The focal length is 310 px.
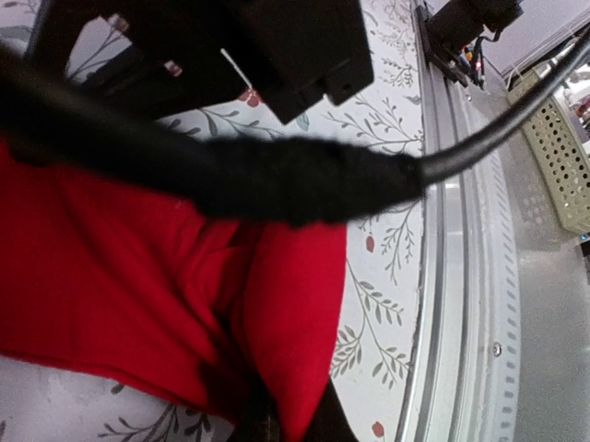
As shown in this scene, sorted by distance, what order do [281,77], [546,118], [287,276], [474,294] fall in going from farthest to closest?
[546,118] → [474,294] → [287,276] → [281,77]

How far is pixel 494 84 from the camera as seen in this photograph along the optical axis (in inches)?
17.90

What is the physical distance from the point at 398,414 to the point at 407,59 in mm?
298

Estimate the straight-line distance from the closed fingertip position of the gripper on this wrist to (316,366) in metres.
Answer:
0.025

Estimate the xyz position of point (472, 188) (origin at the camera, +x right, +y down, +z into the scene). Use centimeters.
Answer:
(14.6, -2.3, 22.6)

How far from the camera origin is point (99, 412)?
0.231ft

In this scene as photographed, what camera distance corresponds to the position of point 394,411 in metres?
0.118

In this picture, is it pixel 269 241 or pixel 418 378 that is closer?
pixel 269 241

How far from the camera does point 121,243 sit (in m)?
0.086

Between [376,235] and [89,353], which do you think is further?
[376,235]

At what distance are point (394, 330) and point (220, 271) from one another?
0.088 meters

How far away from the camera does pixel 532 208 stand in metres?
0.302

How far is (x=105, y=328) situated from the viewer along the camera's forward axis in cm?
7.8

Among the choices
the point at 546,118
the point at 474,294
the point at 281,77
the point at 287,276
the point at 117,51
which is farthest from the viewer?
the point at 546,118

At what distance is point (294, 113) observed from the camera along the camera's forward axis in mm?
81

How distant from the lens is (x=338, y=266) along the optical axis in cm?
9.3

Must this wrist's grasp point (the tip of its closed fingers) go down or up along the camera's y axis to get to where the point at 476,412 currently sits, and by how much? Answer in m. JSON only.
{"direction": "down", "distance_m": 0.065}

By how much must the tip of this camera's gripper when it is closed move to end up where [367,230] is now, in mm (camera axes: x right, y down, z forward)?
(36, -45, 57)

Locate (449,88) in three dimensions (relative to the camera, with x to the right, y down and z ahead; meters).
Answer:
(0.174, -0.142, 0.299)

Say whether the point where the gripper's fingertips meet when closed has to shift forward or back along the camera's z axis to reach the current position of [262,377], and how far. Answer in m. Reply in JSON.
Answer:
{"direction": "back", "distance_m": 0.021}

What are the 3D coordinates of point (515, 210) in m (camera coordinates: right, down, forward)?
(0.227, -0.006, 0.264)

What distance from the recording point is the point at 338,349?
0.118 metres

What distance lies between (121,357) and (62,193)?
0.181 ft

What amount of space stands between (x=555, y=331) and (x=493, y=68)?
0.554 meters

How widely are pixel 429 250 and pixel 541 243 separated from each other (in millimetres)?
236

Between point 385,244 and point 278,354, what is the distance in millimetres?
97
